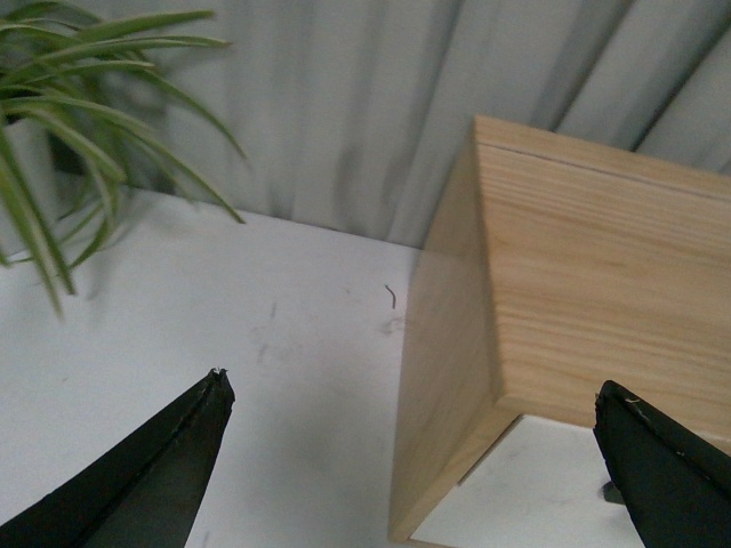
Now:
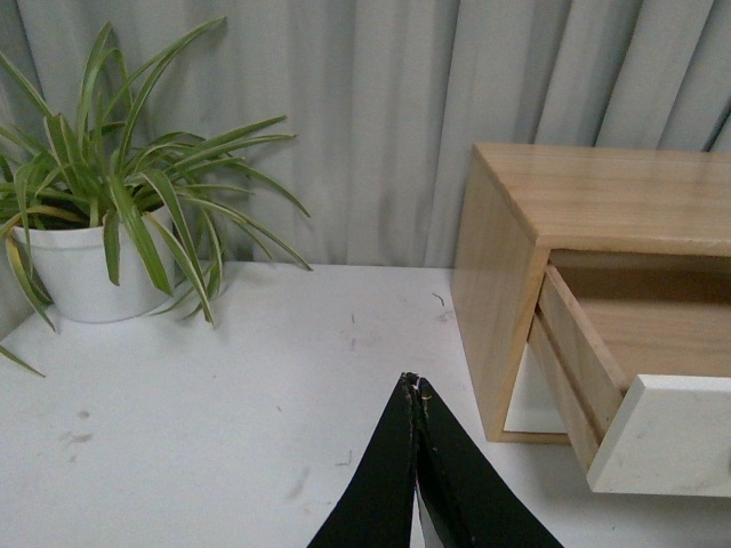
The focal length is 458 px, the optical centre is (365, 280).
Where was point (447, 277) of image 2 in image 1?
[410, 263]
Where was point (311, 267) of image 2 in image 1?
[243, 219]
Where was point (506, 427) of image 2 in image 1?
[414, 536]
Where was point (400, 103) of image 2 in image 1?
[384, 26]
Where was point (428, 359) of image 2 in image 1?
[351, 392]
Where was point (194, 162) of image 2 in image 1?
[73, 59]
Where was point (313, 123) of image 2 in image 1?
[256, 30]
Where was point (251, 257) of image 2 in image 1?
[173, 189]
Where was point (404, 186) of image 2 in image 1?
[375, 143]
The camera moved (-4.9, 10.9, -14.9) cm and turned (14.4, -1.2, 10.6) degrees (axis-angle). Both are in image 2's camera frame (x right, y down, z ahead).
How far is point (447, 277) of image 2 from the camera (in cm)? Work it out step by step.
In image 1: (410, 263)
Lens distortion: small
Without the rotation = (410, 263) rotated by (-14.4, 1.2, -10.6) degrees = (428, 370)
Parallax in y = 370 - 277 = 93 px
Pixels from centre = 370 - 280 = 90 px
Depth = (focal length * move down - pixels from centre * move ahead) / parallax = (458 * 10.9 - 90 * (-14.9)) / 93 = (4992.2 - (-1341)) / 93 = 6333.2 / 93 = 68.1 cm
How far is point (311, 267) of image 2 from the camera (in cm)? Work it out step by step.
In image 1: (243, 219)
Lens distortion: small
Without the rotation = (243, 219) rotated by (-14.4, 1.2, -10.6) degrees = (254, 357)
Parallax in y = 357 - 267 = 90 px
Pixels from centre = 357 - 280 = 77 px
Depth = (focal length * move down - pixels from centre * move ahead) / parallax = (458 * 10.9 - 77 * (-14.9)) / 90 = (4992.2 - (-1147.3)) / 90 = 6139.5 / 90 = 68.2 cm
